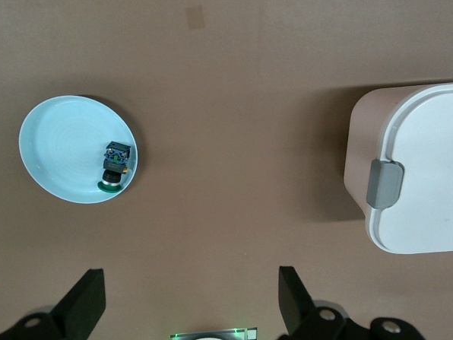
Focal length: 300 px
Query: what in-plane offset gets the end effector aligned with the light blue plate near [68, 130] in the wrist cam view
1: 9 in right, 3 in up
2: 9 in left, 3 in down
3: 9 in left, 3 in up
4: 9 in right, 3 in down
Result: 3
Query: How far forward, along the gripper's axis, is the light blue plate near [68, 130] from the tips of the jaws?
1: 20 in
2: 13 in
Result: 2
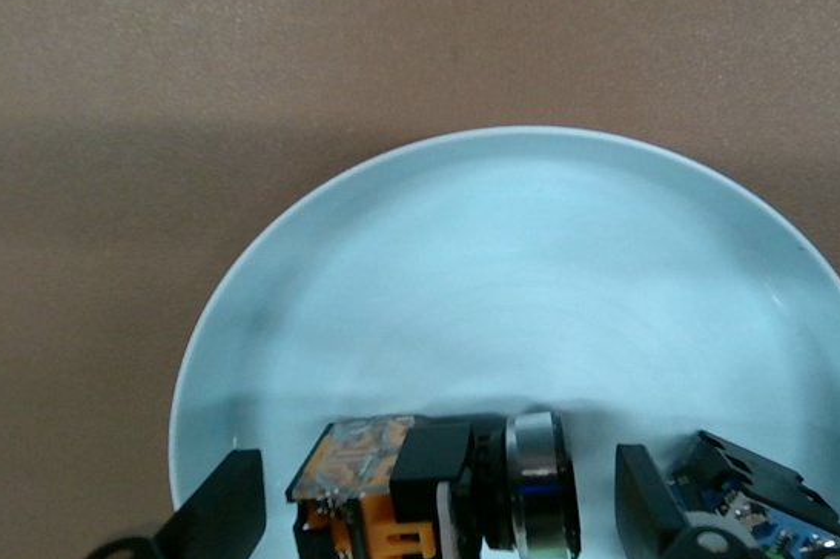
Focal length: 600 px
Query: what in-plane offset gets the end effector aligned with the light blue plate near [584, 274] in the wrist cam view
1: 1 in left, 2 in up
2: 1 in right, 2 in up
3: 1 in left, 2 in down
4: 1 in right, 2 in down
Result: 2
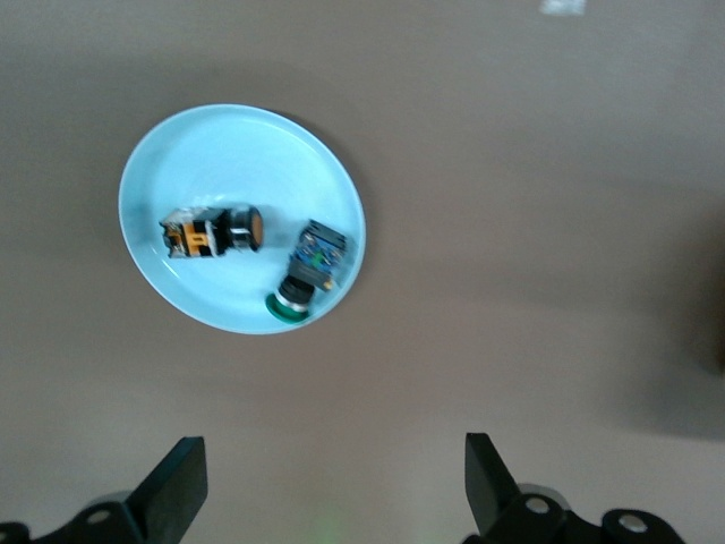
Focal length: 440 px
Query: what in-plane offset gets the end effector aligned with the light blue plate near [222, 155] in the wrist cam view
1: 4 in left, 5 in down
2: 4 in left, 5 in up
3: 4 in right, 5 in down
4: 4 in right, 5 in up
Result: 2
